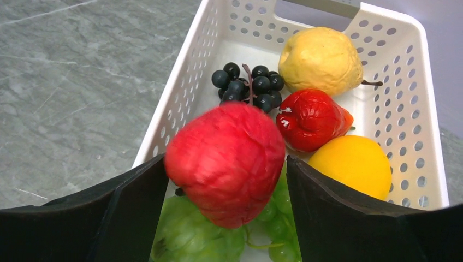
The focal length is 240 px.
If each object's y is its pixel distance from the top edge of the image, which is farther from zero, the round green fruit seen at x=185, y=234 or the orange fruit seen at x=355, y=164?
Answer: The round green fruit.
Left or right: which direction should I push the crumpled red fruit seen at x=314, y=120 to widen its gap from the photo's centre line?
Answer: Right.
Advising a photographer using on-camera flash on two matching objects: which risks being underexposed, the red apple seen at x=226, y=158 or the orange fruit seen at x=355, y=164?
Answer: The orange fruit.
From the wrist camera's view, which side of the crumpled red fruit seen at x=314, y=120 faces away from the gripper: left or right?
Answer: Right.
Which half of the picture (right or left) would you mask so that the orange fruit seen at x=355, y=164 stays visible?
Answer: Left.
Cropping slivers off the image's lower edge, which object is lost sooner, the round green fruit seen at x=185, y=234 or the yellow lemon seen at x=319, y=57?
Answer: The round green fruit.
